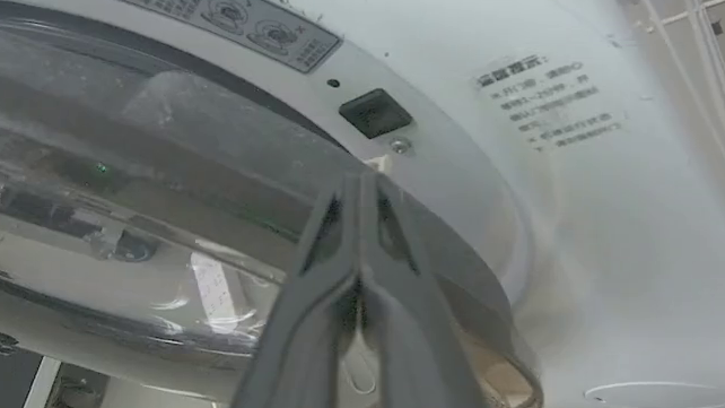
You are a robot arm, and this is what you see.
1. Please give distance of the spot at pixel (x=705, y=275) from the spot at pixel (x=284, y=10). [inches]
Just about 8.6in.
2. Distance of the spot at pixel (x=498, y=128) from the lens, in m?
Maybe 0.177m.
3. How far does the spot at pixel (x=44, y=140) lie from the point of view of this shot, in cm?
I'd say 11.7cm.
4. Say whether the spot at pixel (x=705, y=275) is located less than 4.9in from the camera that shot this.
No
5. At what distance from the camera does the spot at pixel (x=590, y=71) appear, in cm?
Close to 15.1cm.
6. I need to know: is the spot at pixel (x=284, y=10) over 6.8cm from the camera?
Yes
